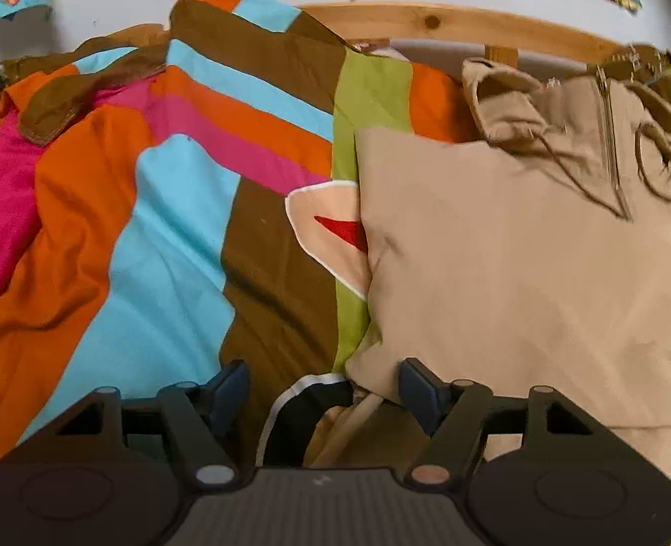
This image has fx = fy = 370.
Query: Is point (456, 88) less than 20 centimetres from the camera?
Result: No.
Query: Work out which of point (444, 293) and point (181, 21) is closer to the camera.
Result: Point (444, 293).
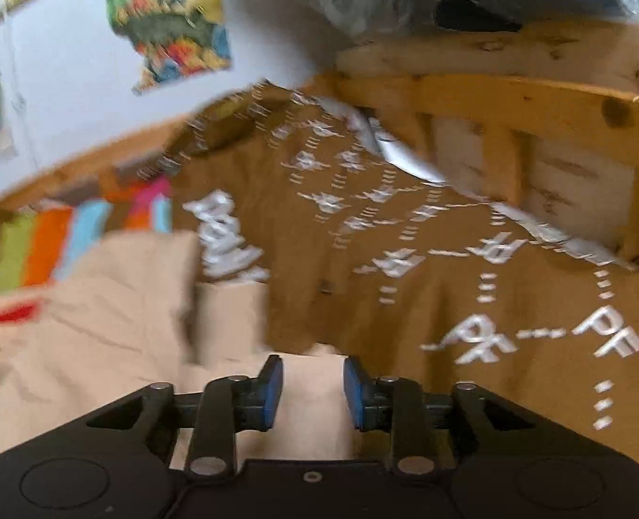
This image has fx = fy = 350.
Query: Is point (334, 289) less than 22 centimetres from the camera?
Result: No.
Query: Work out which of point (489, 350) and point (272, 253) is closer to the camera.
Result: Point (489, 350).
